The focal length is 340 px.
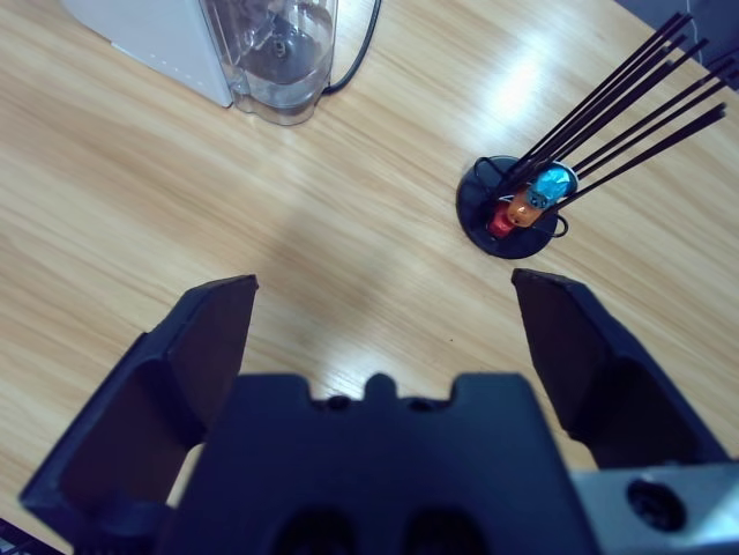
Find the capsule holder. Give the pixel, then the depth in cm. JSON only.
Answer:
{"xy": [514, 209], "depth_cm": 29.1}

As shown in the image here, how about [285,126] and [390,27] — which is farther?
[390,27]

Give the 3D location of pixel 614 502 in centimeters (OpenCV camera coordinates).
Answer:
(3.1, 2.7, 4.4)

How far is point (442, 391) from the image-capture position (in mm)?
323

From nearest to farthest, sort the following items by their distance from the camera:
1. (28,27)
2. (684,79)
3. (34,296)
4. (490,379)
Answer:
1. (490,379)
2. (34,296)
3. (28,27)
4. (684,79)

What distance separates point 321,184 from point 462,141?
0.518ft

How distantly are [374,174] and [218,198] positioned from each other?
147mm

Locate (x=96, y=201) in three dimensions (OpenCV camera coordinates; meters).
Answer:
(-0.241, -0.079, 0.289)

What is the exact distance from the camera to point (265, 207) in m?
0.315

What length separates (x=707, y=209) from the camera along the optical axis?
41.3 cm

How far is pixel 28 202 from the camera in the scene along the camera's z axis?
279mm

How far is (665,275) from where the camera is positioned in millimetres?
388

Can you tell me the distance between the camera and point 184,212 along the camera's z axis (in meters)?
0.301

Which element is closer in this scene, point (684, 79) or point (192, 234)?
point (192, 234)

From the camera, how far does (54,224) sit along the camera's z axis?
280 mm

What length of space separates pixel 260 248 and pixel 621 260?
0.383 metres

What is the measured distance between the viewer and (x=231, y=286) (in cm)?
9.9

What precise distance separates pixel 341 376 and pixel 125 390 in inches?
9.92
